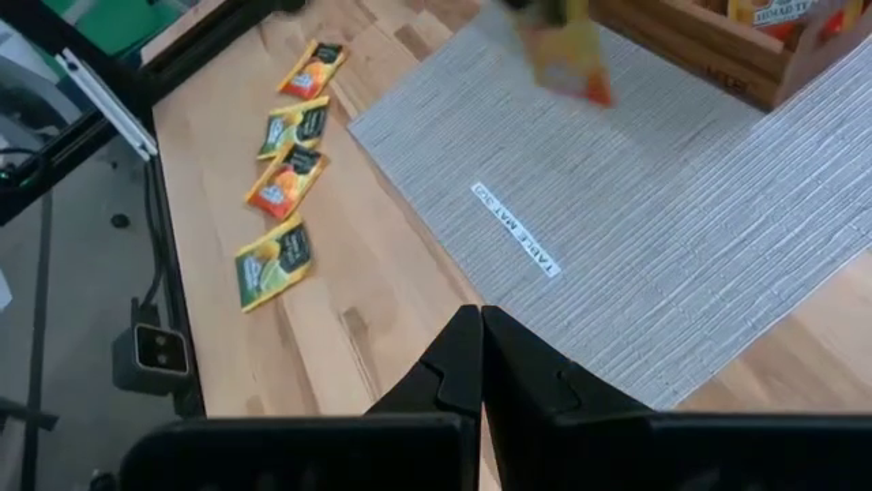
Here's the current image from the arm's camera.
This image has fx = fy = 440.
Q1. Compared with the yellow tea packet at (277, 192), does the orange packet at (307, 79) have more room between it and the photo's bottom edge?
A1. yes

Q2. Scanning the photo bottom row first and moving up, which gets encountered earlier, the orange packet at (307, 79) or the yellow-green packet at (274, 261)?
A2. the yellow-green packet

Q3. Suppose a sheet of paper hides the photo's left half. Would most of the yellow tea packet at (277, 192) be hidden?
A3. yes

